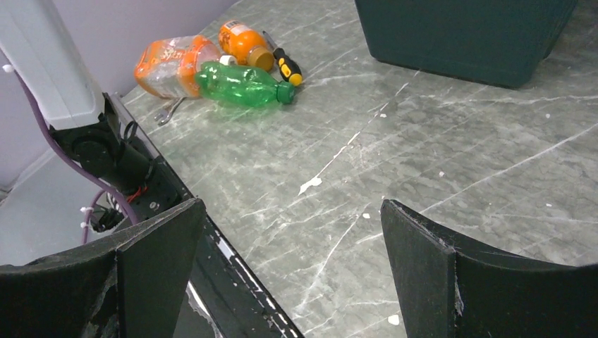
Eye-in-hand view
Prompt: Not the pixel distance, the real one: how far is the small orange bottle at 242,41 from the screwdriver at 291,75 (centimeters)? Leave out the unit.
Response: 12.2

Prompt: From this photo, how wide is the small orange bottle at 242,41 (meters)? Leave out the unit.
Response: 0.056

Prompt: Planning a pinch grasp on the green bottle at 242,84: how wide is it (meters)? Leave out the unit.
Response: 0.059

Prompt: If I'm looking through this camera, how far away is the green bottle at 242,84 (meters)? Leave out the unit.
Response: 0.461

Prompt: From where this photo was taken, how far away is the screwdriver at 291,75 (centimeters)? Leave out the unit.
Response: 46.6

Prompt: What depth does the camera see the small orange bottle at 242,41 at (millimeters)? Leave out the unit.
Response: 515

